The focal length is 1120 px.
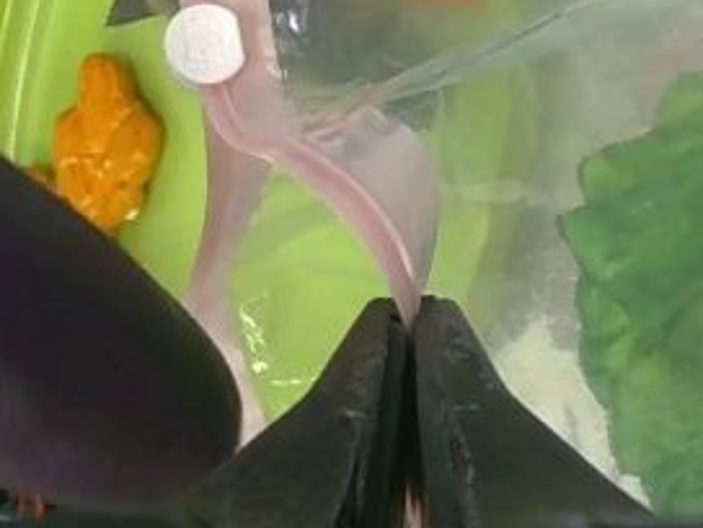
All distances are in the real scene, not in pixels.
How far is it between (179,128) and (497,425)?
0.48 m

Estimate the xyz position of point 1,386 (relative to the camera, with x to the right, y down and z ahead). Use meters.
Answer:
(-0.053, 0.018, 0.174)

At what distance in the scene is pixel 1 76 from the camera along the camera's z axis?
0.61 metres

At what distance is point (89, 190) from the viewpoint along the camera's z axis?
574 millimetres

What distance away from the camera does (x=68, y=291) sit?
179 millimetres

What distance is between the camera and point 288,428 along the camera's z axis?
10.1 cm

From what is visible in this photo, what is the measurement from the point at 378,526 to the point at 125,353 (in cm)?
11.3

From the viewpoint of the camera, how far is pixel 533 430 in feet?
0.32

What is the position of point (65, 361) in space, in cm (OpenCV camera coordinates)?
(-4.4, 1.5, 17.8)

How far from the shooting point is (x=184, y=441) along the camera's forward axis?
19.3cm

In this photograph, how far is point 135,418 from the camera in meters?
0.19

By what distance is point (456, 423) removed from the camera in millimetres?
100

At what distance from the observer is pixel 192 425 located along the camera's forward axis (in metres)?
0.19

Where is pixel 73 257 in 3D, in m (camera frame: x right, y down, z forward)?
(-0.044, -0.001, 0.181)
